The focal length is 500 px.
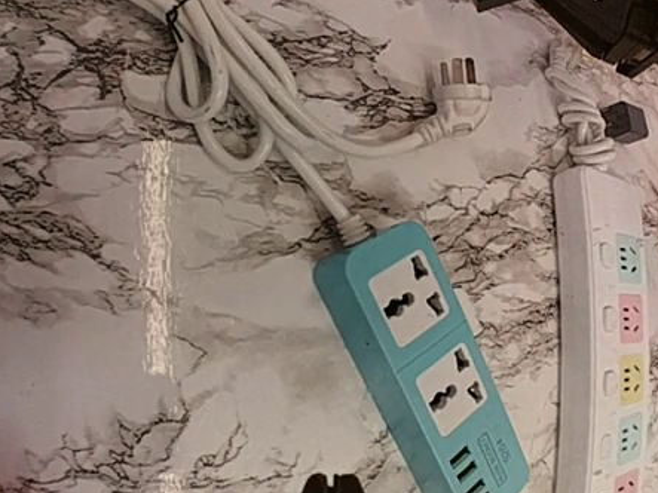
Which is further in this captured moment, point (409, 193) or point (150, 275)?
point (409, 193)

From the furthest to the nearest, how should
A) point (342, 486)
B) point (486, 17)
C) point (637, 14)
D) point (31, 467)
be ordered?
point (486, 17), point (637, 14), point (31, 467), point (342, 486)

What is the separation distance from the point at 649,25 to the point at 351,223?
0.647 ft

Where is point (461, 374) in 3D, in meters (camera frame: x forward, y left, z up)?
(0.227, -0.062, -0.061)

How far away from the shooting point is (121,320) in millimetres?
193

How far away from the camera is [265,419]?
213mm

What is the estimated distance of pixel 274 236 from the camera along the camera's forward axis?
229 mm

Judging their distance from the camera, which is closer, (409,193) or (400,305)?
(400,305)

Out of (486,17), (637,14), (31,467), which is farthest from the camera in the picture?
(486,17)

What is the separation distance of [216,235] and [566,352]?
231mm

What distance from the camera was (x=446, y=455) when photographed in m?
0.216

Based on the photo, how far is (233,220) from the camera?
22.2cm

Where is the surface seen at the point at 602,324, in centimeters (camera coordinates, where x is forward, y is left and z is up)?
(28.4, -17.3, -5.0)

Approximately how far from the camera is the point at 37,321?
177mm

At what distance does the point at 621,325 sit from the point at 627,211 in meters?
0.084

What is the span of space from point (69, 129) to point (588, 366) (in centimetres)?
31.4

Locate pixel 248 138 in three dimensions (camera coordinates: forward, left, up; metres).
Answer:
(0.231, 0.038, 0.051)

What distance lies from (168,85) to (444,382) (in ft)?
0.610

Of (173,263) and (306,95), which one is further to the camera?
(306,95)

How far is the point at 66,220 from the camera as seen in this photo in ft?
0.619

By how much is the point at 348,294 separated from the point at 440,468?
94mm

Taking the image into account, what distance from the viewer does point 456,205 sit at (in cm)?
28.2

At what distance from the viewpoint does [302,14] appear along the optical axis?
10.10 inches
